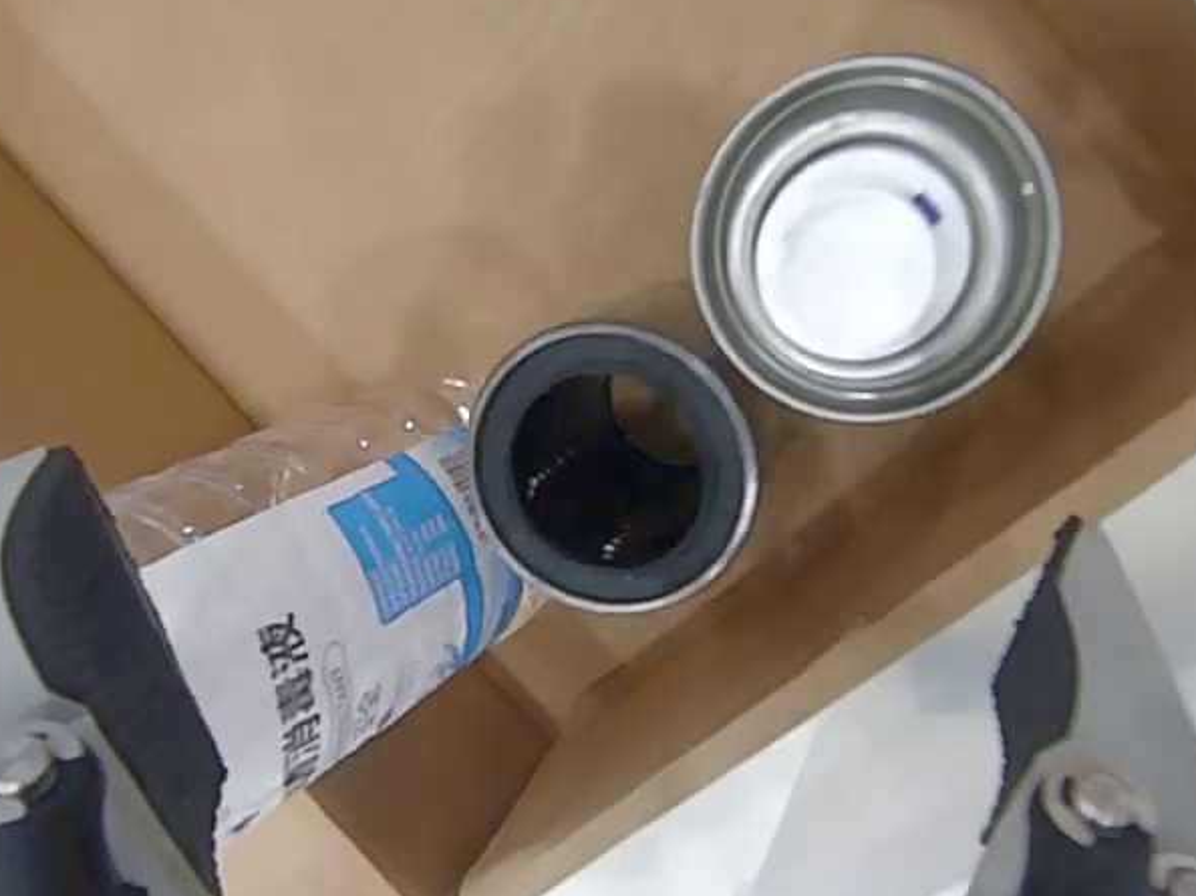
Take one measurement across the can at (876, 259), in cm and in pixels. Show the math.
Actual size ≈ 4.1 cm
Edges: (876, 57), (876, 419)
Size in the image = 419 − 57 = 362 px
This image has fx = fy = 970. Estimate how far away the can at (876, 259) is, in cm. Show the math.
Distance from the camera = focal length × actual size ÷ size in the image = 970 × 4.1 ÷ 362 = 11.0 cm
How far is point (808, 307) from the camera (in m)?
0.107
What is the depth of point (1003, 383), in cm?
19.7
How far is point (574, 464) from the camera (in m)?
0.188
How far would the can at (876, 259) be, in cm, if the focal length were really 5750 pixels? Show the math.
Distance from the camera = focal length × actual size ÷ size in the image = 5750 × 4.1 ÷ 362 = 65.1 cm
